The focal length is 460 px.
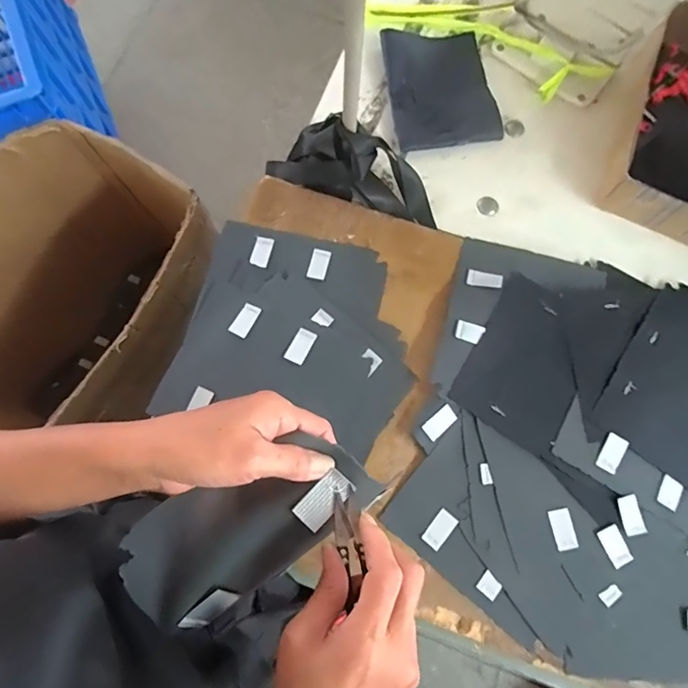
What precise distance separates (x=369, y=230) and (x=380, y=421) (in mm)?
223

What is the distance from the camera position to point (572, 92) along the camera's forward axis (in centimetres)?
60.5

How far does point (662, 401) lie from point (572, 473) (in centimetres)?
12.9

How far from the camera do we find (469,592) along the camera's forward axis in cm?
45.4

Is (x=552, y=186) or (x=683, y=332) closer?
(x=683, y=332)

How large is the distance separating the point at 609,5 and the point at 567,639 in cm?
66.2

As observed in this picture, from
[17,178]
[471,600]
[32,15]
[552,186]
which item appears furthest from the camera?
[32,15]

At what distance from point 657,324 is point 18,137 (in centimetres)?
101.1

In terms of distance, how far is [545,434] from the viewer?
1.553 feet

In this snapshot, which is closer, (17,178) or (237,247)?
(237,247)

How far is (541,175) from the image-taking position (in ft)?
1.884

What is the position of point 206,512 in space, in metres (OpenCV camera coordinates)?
(-0.089, 0.109, 0.299)

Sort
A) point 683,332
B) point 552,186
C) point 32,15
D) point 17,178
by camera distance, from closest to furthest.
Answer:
point 683,332 < point 552,186 < point 17,178 < point 32,15

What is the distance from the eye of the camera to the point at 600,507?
464mm

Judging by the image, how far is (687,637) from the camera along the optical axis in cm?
44.4

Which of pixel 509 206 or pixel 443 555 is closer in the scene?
pixel 443 555

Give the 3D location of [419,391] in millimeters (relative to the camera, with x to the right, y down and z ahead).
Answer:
(82, 51, 497)

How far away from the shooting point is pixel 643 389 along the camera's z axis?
0.492 m

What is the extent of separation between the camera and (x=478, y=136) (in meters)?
0.582

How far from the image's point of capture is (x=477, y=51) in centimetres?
61.7

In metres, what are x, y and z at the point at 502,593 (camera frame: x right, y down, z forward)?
(0.154, 0.243, 0.449)

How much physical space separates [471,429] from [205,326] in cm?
30.3

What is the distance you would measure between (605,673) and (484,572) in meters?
0.140
